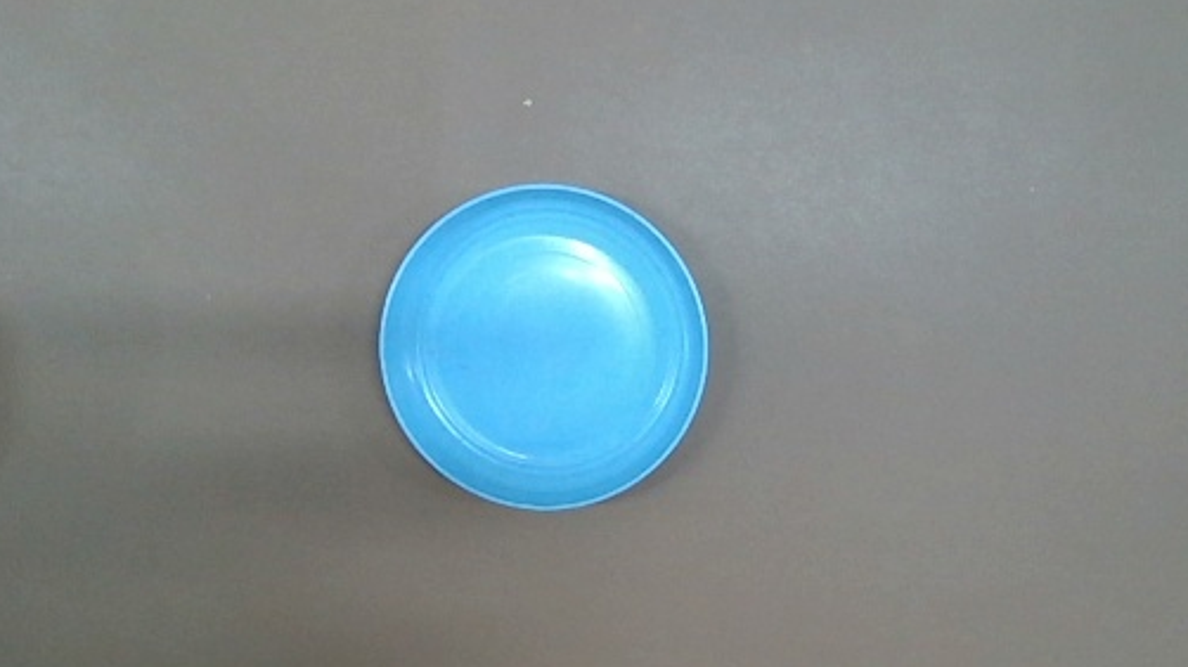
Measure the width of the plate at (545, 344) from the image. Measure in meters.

My estimate is 0.199 m.

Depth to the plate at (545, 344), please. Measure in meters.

It's roughly 0.568 m from the lens.

